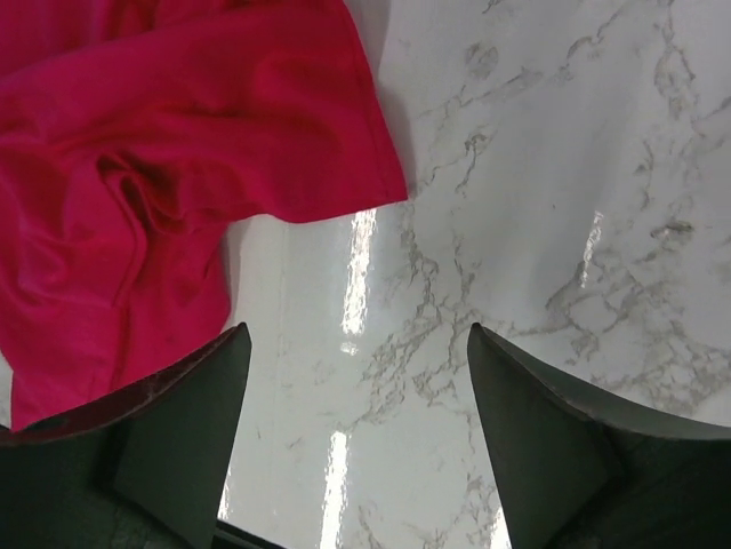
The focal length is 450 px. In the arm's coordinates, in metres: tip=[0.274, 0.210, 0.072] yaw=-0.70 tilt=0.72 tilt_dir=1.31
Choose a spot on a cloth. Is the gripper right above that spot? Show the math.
Cloth: at (163, 120)
Spot straight below the gripper: (405, 292)
Gap right in the picture ≈ -0.101 m
Gap up in the picture ≈ 0.077 m
Picture right, in the arm's axes = (cos(yaw), sin(yaw)) = (cos(-0.70), sin(-0.70)) = (0.765, -0.644)
Picture up, in the arm's axes = (-sin(yaw), cos(yaw)) = (0.644, 0.765)
Move = gap right × picture right + gap up × picture up = -0.101 × (0.765, -0.644) + 0.077 × (0.644, 0.765) = (-0.028, 0.124) m
Target = tip + move = (0.274, 0.210) + (-0.028, 0.124) = (0.246, 0.334) m
Length of the move = √((-0.028)² + 0.124²) = 0.127 m
Lined up (within 0.02 m)? 0.127 ≥ 0.02, so no
